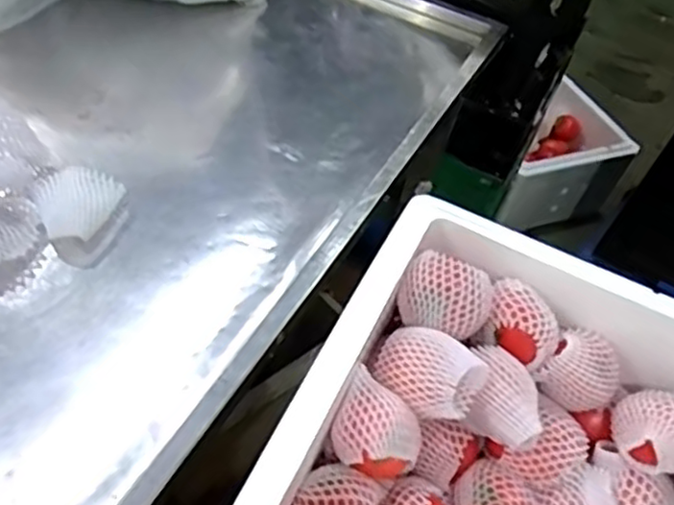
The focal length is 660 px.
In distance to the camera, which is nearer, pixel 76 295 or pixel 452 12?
pixel 76 295

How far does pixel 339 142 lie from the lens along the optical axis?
0.795 m

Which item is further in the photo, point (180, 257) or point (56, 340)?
point (180, 257)

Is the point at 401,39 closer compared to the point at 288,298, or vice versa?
the point at 288,298

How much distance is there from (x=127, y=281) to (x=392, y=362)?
26.4 centimetres

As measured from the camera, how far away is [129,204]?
2.238 feet

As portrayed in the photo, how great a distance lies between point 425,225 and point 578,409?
0.759ft

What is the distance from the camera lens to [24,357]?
0.564m

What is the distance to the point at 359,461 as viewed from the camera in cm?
57.9

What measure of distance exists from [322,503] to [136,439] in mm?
163

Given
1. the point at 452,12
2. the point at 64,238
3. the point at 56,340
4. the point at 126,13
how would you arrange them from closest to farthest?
the point at 56,340 < the point at 64,238 < the point at 126,13 < the point at 452,12

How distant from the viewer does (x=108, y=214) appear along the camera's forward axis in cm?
66.2

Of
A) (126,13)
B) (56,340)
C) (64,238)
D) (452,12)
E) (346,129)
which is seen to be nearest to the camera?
(56,340)

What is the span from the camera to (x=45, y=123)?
28.66 inches

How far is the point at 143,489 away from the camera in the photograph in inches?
19.26

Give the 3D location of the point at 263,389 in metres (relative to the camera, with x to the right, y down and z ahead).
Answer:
(-0.075, 0.132, 0.648)

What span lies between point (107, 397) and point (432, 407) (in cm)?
28.1

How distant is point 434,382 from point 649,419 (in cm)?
20.7

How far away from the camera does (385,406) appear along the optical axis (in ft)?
1.950

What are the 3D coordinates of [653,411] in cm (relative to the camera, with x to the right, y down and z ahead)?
(28.4, 14.2, 65.6)

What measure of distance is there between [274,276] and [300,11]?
0.499 metres

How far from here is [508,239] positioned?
0.692m

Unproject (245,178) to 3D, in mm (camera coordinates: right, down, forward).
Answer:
(-106, -85, 735)
